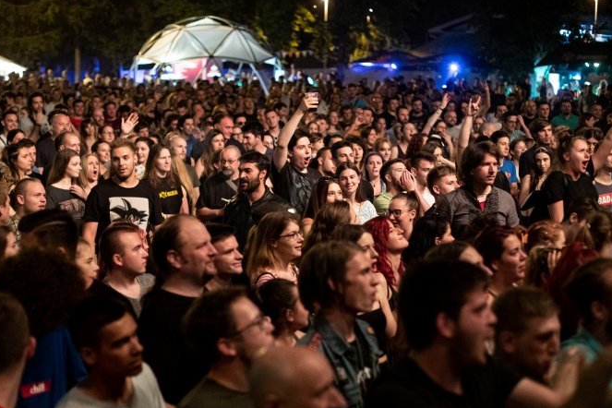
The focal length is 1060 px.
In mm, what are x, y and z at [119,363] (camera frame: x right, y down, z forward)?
(-776, 663, 4388)

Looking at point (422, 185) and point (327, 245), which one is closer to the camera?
point (327, 245)

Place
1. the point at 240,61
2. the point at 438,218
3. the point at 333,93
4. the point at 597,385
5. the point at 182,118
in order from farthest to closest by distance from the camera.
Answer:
the point at 240,61
the point at 333,93
the point at 182,118
the point at 438,218
the point at 597,385

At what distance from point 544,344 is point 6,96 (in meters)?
20.1

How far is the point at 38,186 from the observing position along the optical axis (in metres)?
9.00

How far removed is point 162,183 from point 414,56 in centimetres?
3823

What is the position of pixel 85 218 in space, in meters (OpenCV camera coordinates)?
(-1.98, 0.13, 9.46)

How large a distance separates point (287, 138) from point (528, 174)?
3.31 meters

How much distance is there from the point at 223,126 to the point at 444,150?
324 centimetres

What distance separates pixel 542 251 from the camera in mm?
6651

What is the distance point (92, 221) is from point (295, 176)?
2359mm

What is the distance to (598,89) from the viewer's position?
3378cm

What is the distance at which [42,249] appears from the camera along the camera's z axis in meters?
5.35

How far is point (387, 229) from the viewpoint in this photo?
7.82 meters

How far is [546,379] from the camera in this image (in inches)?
172

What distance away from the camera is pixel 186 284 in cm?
579

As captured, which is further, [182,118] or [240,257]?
[182,118]

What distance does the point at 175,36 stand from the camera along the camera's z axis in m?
35.8

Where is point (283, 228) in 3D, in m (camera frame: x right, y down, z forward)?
(-0.15, 0.16, 7.10)

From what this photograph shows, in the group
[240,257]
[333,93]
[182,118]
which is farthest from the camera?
[333,93]

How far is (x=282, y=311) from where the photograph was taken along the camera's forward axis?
18.9 ft

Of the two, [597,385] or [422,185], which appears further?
[422,185]

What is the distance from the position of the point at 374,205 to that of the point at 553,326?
646cm
